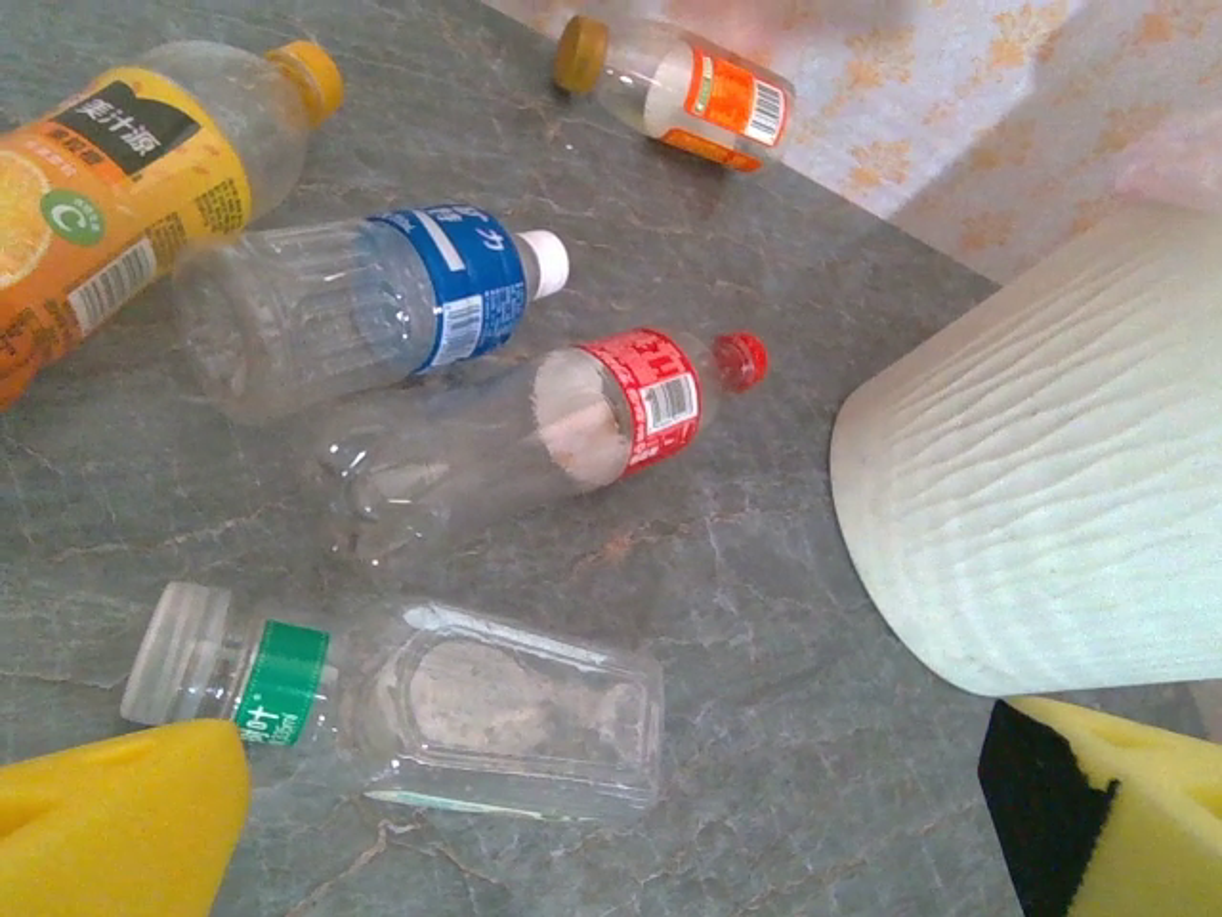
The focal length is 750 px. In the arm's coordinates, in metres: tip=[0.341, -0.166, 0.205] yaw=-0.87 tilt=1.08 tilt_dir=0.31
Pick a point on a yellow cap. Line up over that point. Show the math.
Yellow cap: pixel (308, 65)
Where the gripper would land: (270, 817)
Gap right in the picture ~ -0.051 m, after correcting for the viewing angle (in raw pixels, the point is right of the landing spot)
Gap up in the picture ~ 0.271 m
Picture right, in the arm's axes = (cos(yaw), sin(yaw)) = (cos(-0.87), sin(-0.87)) = (0.645, -0.764)
Picture up, in the arm's axes = (-sin(yaw), cos(yaw)) = (0.764, 0.645)
Move = gap right * picture right + gap up * picture up = -0.051 * (0.645, -0.764) + 0.271 * (0.764, 0.645) = (0.174, 0.214) m
Target = tip + move = (0.341, -0.166) + (0.174, 0.214) = (0.515, 0.048) m
Distance to move = sqrt(0.174**2 + 0.214**2) = 0.276 m
Lined up already (within 0.02 m)? 0.276 >= 0.02, so no
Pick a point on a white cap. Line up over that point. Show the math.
White cap: pixel (545, 243)
Where the gripper would land: (270, 817)
Gap right in the picture ~ 0.060 m
Gap up in the picture ~ 0.233 m
Picture right, in the arm's axes = (cos(yaw), sin(yaw)) = (cos(-0.87), sin(-0.87)) = (0.645, -0.764)
Picture up, in the arm's axes = (-sin(yaw), cos(yaw)) = (0.764, 0.645)
Move = gap right * picture right + gap up * picture up = 0.060 * (0.645, -0.764) + 0.233 * (0.764, 0.645) = (0.217, 0.104) m
Target = tip + move = (0.341, -0.166) + (0.217, 0.104) = (0.558, -0.062) m
Distance to move = sqrt(0.217**2 + 0.104**2) = 0.241 m
Lined up already (within 0.02 m)? 0.241 >= 0.02, so no
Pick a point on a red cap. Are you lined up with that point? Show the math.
Red cap: pixel (739, 354)
Where the gripper would land: (270, 817)
Gap right in the picture ~ 0.186 m
Gap up in the picture ~ 0.230 m
Picture right, in the arm's axes = (cos(yaw), sin(yaw)) = (cos(-0.87), sin(-0.87)) = (0.645, -0.764)
Picture up, in the arm's axes = (-sin(yaw), cos(yaw)) = (0.764, 0.645)
Move = gap right * picture right + gap up * picture up = 0.186 * (0.645, -0.764) + 0.230 * (0.764, 0.645) = (0.296, 0.006) m
Target = tip + move = (0.341, -0.166) + (0.296, 0.006) = (0.637, -0.160) m
Distance to move = sqrt(0.296**2 + 0.006**2) = 0.296 m
Lined up (within 0.02 m)? 0.296 >= 0.02, so no
